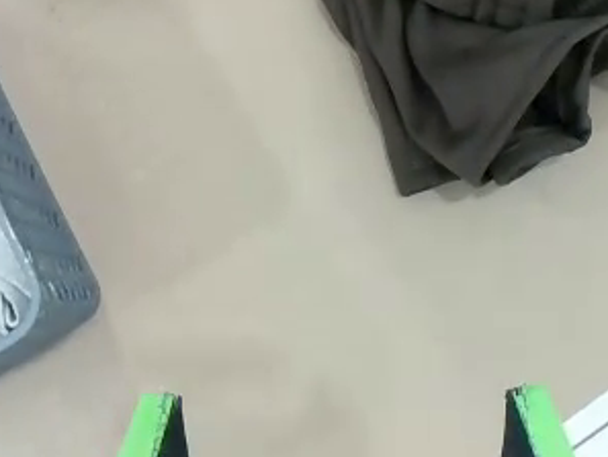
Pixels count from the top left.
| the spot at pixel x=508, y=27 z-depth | 42cm |
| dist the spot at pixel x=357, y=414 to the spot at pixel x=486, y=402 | 8cm |
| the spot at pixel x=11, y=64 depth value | 49cm |
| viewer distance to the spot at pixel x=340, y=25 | 47cm |
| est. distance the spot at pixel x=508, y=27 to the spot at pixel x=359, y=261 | 17cm |
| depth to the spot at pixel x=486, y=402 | 45cm |
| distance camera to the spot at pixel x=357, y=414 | 46cm |
